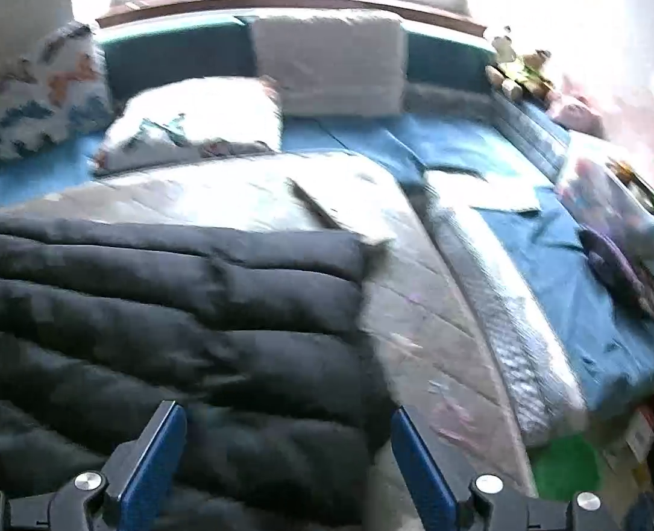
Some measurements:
Prompt: How much further away from here is the spot at column 201, row 390 than the spot at column 171, row 449 in centimetres? Reply in plain English.
Response: That's about 7.9 cm.

Prompt: how far is the spot at column 172, row 32 from the spot at column 201, row 390 in real life
[centimetres] Reply in plain English.
Response: roughly 171.4 cm

Prompt: Which object has the greater depth, the spot at column 51, row 438 or the spot at column 569, row 409? Reply in plain English.
Response: It's the spot at column 569, row 409.

Prompt: Could you estimate how far the spot at column 172, row 32 is from the camera in centimetres? Reply in plain English.
Response: That's 130.9 cm.

Prompt: Need depth of the spot at column 371, row 242 from the camera. [centimetres] Reply in plain English.
Response: I'd estimate 38.8 cm.

Prompt: If I'm looking through this camera, how far away is the spot at column 106, row 386 in centimetres? Reply in plain English.
Response: Maybe 15.4 cm.

Prompt: need distance the spot at column 51, row 438 to the spot at column 569, row 409
[centimetres] Reply in plain English.
Response: They're about 81.1 cm apart.

